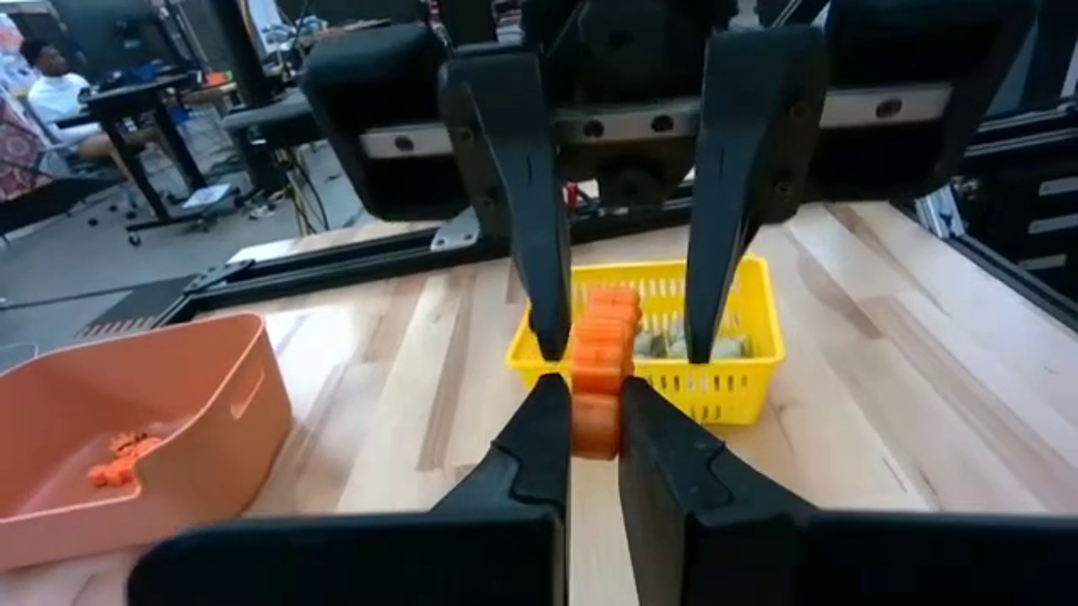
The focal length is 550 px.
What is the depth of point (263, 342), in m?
0.364
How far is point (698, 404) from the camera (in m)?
0.306
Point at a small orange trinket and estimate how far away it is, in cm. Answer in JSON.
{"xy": [600, 374], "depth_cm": 10.1}
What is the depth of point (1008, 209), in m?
0.522
